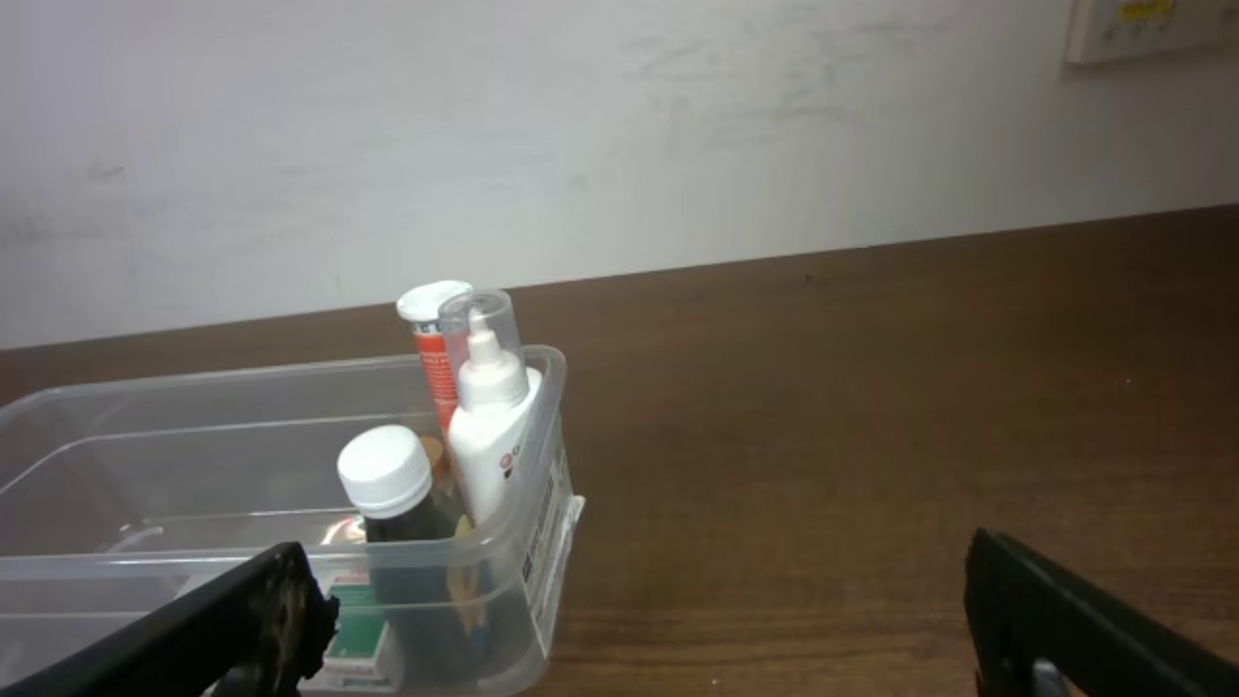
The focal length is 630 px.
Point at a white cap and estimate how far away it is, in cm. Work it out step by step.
Location: (380, 465)
Edge pixels: (365, 432), (404, 510)
Apparent size = sqrt((404 - 365)^2 + (510 - 432)^2) = 87 px
Actual size: about 3.2 cm
Distance = focal length * actual size / apparent size = 630 * 3.2 / 87 = 23.2 cm
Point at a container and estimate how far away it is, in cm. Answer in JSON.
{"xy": [169, 471], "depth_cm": 36.9}
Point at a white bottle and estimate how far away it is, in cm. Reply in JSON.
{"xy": [496, 384], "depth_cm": 25.4}
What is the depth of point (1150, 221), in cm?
56.1
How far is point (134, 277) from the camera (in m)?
0.665
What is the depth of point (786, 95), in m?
0.544
